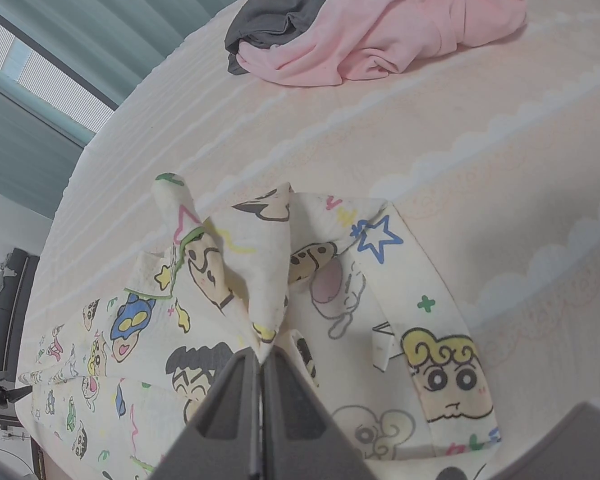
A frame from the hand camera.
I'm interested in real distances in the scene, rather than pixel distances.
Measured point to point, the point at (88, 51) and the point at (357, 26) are 167.4 cm apart.
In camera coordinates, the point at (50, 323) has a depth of 30.2 cm.
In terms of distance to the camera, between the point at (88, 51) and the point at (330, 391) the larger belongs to the point at (88, 51).
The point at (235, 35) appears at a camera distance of 24.2 cm.
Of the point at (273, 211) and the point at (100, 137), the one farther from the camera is the point at (100, 137).
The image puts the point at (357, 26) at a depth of 14.7 cm.
